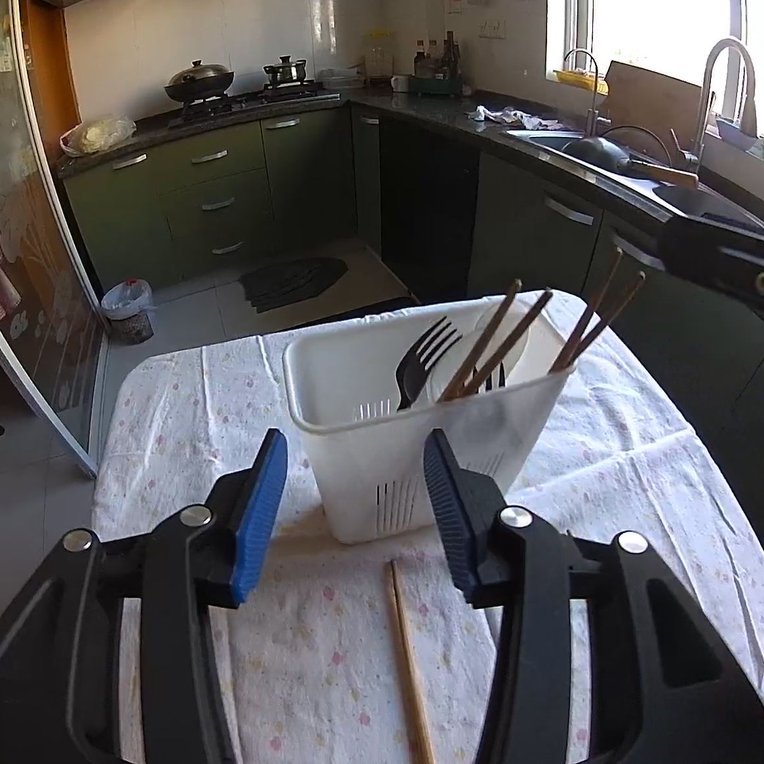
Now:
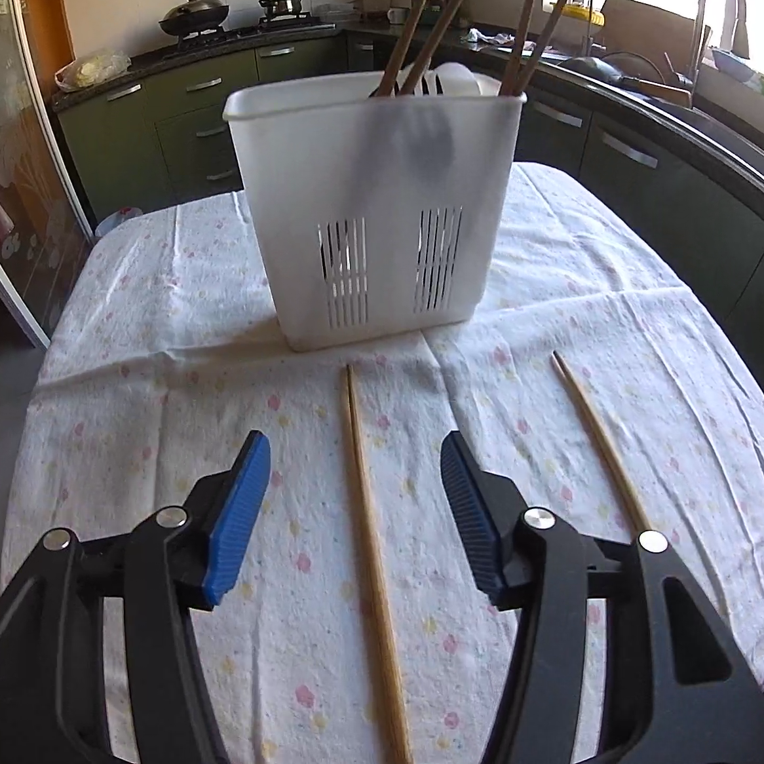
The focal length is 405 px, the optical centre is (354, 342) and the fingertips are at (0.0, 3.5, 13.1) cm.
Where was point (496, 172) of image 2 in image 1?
[540, 420]
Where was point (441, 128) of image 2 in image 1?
[497, 410]
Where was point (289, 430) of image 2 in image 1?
[345, 617]
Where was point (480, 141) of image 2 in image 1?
[530, 409]
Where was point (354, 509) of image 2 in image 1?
[402, 679]
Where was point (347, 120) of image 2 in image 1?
[416, 423]
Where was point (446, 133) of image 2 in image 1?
[501, 412]
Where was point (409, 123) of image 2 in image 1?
[470, 414]
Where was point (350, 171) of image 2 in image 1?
[413, 451]
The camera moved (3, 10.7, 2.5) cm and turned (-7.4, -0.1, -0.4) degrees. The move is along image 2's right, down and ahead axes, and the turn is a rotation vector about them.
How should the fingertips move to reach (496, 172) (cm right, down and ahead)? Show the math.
Same point in image 1: (540, 420)
Lens distortion: too large to triangulate
Estimated depth ≈ 18.8 cm
Right of the camera ≈ 7.4 cm
Down from the camera ≈ -8.8 cm
From the fingertips = (right, down, depth) − fingertips = (7.4, -8.8, 18.8) − (0.0, 3.5, 13.1) = (7.4, -12.3, 5.7) cm
Would closing now pinch that exact spot? no
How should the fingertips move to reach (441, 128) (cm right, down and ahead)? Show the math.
Same point in image 1: (497, 410)
Lens distortion: too large to triangulate
Estimated depth ≈ 16.4 cm
Right of the camera ≈ 4.0 cm
Down from the camera ≈ -9.8 cm
From the fingertips = (right, down, depth) − fingertips = (4.0, -9.8, 16.4) − (0.0, 3.5, 13.1) = (4.0, -13.3, 3.3) cm
Would closing now pinch that exact spot? no
